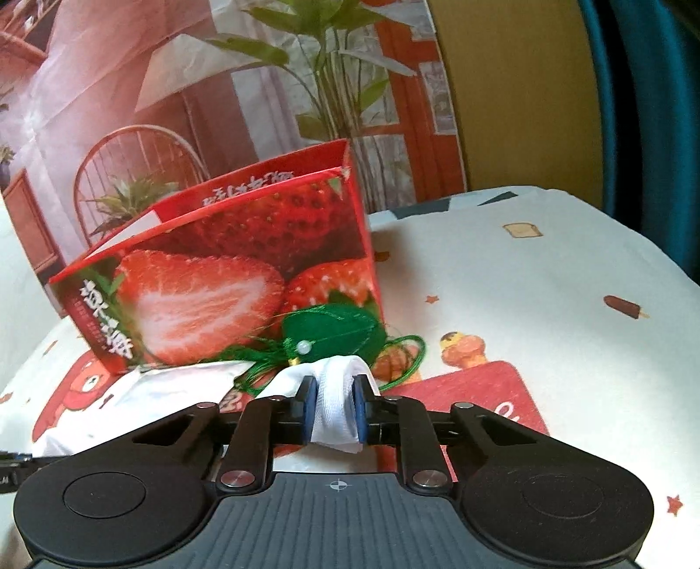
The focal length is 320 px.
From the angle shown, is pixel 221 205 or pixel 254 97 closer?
pixel 221 205

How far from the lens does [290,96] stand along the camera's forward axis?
0.524m

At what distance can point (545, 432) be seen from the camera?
0.459 ft

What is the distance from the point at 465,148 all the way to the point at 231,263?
0.550m

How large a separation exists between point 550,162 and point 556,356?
510 millimetres

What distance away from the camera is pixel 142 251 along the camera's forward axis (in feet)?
0.707

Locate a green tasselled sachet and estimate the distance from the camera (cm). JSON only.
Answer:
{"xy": [337, 333], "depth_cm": 19.1}

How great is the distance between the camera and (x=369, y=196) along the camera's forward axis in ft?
2.059

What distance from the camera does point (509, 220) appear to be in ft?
1.193

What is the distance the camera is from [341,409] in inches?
4.72

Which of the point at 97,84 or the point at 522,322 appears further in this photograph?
the point at 97,84

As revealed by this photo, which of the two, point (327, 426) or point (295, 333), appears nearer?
point (327, 426)

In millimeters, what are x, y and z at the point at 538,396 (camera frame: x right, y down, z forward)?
(121, 54, 162)

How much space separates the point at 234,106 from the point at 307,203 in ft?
1.649

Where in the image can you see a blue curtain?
(646, 110)

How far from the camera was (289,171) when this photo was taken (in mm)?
394

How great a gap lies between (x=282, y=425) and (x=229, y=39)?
0.677m

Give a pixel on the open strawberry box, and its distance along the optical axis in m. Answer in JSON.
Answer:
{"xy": [245, 272], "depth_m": 0.221}

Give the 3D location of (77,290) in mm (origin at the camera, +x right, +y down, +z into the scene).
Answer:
(-245, -14, 240)

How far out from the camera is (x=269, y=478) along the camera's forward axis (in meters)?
0.058
